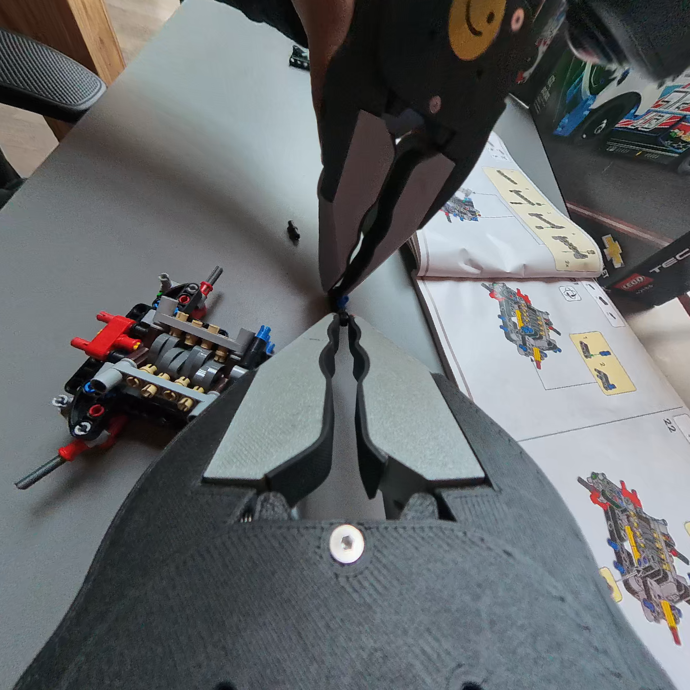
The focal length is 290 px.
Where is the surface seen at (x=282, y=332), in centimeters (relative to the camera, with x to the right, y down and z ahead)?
(-4.0, -0.8, 18.6)

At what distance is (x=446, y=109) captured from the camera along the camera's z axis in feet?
0.441

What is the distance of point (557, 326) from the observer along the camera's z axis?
236 millimetres

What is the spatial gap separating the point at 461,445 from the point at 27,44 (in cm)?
49.3

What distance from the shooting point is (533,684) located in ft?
0.120

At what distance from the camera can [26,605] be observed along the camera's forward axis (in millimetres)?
109

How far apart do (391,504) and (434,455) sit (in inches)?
3.72

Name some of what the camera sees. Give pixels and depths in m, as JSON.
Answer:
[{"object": "manual", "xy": [560, 373], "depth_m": 0.213}, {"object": "table", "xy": [187, 168], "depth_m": 0.236}, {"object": "model", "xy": [156, 358], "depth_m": 0.134}]

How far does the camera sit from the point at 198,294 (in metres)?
0.160

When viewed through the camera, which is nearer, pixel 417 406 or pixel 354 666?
pixel 354 666

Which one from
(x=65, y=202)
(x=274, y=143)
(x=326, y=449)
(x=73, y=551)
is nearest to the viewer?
(x=326, y=449)

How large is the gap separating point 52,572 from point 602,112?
1.877 ft

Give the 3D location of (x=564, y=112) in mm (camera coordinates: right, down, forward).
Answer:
(288, -304, 379)

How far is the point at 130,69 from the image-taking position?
28.0 centimetres

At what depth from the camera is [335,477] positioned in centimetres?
15.3

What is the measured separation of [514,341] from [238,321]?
0.199 metres

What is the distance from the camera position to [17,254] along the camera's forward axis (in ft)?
0.564

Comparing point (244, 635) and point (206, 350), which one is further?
point (206, 350)
